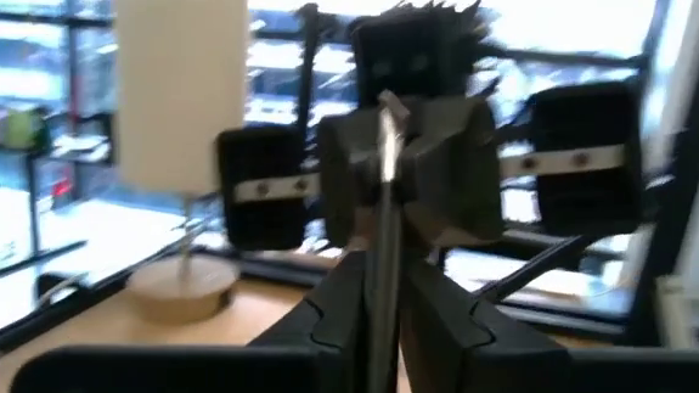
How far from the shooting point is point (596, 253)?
2.536ft

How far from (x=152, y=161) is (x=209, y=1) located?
0.612 feet

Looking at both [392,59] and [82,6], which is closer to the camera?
[392,59]

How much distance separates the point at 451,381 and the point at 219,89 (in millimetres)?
441

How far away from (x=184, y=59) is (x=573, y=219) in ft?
1.338

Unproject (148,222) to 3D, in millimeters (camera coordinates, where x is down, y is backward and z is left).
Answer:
(206, -3136, 1612)

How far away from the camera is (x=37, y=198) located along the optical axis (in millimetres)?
2278

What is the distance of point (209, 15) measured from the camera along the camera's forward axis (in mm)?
422

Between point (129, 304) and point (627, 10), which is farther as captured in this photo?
point (627, 10)

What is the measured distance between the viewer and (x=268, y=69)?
287.0cm

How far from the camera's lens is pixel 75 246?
8.377 ft

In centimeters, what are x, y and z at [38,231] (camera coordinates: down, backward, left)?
(21.5, -235.8, 189.9)

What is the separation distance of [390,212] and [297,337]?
49mm

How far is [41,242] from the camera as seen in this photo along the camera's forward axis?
2431mm

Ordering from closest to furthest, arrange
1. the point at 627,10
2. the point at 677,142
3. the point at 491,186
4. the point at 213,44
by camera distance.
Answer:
1. the point at 491,186
2. the point at 213,44
3. the point at 677,142
4. the point at 627,10

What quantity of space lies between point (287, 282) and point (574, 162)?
50.1 cm

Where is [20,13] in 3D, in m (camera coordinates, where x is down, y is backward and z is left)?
(-1.461, -3.115, 2.638)

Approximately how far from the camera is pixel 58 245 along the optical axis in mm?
2516

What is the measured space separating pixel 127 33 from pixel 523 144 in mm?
430

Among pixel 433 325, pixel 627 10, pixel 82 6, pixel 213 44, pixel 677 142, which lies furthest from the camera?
pixel 82 6

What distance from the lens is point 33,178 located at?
2230 mm

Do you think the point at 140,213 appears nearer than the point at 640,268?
No

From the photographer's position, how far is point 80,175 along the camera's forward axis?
321.8cm
